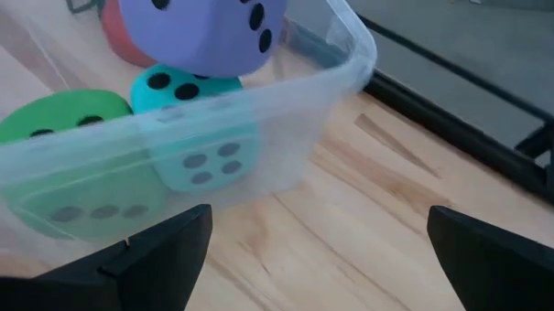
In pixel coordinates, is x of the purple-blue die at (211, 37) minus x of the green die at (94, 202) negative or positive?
Positive.
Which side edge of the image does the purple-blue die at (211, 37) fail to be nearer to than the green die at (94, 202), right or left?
Left.
